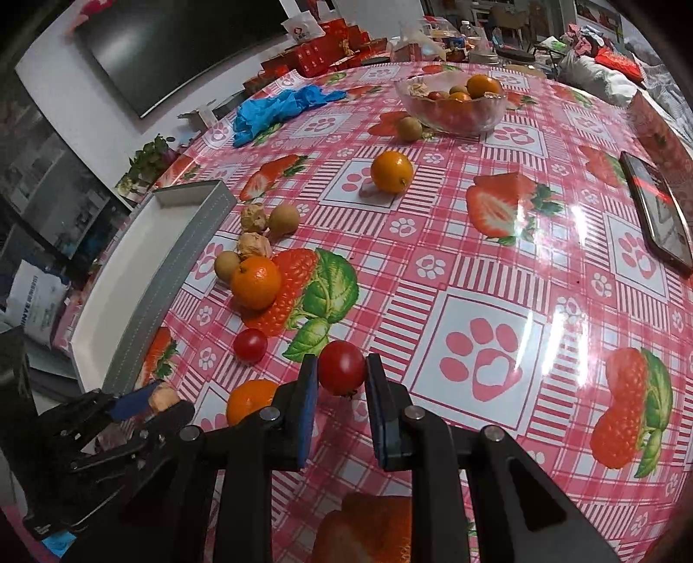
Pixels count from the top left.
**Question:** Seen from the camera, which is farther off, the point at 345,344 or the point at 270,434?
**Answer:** point at 345,344

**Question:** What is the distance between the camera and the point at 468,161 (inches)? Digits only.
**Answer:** 7.8

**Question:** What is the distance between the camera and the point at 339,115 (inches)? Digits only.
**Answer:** 12.6

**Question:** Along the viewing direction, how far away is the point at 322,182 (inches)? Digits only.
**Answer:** 9.5

